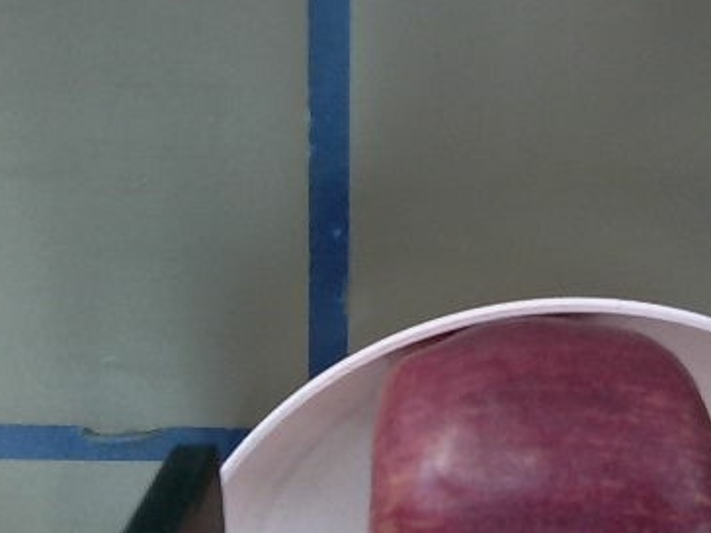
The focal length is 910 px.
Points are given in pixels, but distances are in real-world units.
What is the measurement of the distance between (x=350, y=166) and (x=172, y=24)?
52mm

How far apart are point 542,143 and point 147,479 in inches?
5.26

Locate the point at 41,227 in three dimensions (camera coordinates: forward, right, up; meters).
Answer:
(0.229, -0.076, 0.010)

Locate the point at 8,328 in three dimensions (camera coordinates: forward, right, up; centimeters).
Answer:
(23.7, -8.7, -1.6)

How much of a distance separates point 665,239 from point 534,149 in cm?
4.0

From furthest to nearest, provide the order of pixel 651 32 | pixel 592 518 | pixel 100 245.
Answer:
pixel 100 245 > pixel 651 32 > pixel 592 518

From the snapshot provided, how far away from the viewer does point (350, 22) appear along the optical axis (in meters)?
0.21

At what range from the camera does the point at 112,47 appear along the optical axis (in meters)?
0.22

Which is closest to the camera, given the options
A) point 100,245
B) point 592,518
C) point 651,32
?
point 592,518

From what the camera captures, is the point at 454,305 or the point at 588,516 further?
the point at 454,305

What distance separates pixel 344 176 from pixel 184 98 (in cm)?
4.2

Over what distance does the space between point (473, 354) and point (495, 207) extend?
0.05 metres

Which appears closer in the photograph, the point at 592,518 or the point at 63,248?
the point at 592,518

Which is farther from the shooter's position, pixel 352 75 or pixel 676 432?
pixel 352 75

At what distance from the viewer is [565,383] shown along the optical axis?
16.6 centimetres

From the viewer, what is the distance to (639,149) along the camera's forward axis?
214 mm

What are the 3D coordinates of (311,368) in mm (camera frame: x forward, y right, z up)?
(234, -11, -26)

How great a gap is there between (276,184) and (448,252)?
0.147 feet

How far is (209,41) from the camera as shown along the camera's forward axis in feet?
0.70

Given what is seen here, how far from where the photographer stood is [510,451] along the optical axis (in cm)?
15.9

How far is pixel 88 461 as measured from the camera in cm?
24.5

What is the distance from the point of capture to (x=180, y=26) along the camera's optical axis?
0.703ft

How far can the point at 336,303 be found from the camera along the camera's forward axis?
0.752 ft
